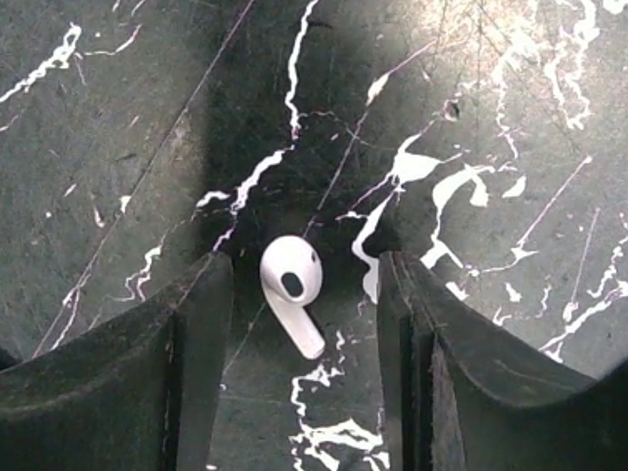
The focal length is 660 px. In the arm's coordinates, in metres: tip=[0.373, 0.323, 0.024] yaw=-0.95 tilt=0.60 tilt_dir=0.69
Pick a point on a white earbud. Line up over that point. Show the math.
White earbud: at (292, 270)
Where the gripper would land: (303, 263)
Gap right in the picture ~ -0.003 m
Gap up in the picture ~ 0.000 m
Picture right, in the arm's axes = (cos(yaw), sin(yaw)) = (cos(-0.95), sin(-0.95)) = (0.582, -0.813)
Picture up, in the arm's axes = (-sin(yaw), cos(yaw)) = (0.813, 0.582)
Move = gap right * picture right + gap up * picture up = -0.003 * (0.582, -0.813) + 0.000 * (0.813, 0.582) = (-0.002, 0.002) m
Target = tip + move = (0.373, 0.323) + (-0.002, 0.002) = (0.371, 0.325) m
Length of the move = sqrt((-0.002)**2 + 0.002**2) = 0.003 m
Lined up before moving (within 0.02 m)? 0.003 < 0.02, so yes
